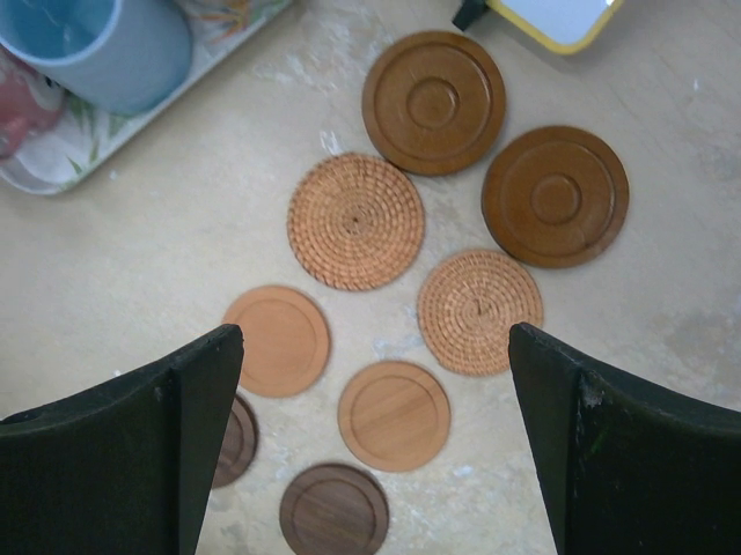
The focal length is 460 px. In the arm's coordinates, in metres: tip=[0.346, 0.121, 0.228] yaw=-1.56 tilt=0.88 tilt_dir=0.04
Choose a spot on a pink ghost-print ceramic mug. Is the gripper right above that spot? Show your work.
Pink ghost-print ceramic mug: pixel (31, 101)
Where the gripper would land: (388, 298)
Error right in the picture ~ -0.260 m
Error up in the picture ~ 0.147 m
Picture right, in the arm's axes = (cos(yaw), sin(yaw)) = (cos(-1.56), sin(-1.56)) = (0.011, -1.000)
Picture up, in the arm's axes = (-sin(yaw), cos(yaw)) = (1.000, 0.011)
Move = error right * picture right + error up * picture up = -0.260 * (0.011, -1.000) + 0.147 * (1.000, 0.011) = (0.144, 0.262) m
New position = tip + move = (0.346, 0.121) + (0.144, 0.262) = (0.490, 0.383) m
Length of the move = sqrt(0.144**2 + 0.262**2) = 0.299 m
Lined up (within 0.02 m)? 0.299 >= 0.02, so no
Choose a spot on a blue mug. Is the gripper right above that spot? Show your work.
Blue mug: pixel (119, 52)
Where the gripper would land: (388, 298)
Error right in the picture ~ -0.170 m
Error up in the picture ~ 0.162 m
Picture right, in the arm's axes = (cos(yaw), sin(yaw)) = (cos(-1.56), sin(-1.56)) = (0.011, -1.000)
Picture up, in the arm's axes = (-sin(yaw), cos(yaw)) = (1.000, 0.011)
Move = error right * picture right + error up * picture up = -0.170 * (0.011, -1.000) + 0.162 * (1.000, 0.011) = (0.160, 0.172) m
New position = tip + move = (0.346, 0.121) + (0.160, 0.172) = (0.506, 0.293) m
Length of the move = sqrt(0.160**2 + 0.172**2) = 0.235 m
Lined up (within 0.02 m)? 0.235 >= 0.02, so no
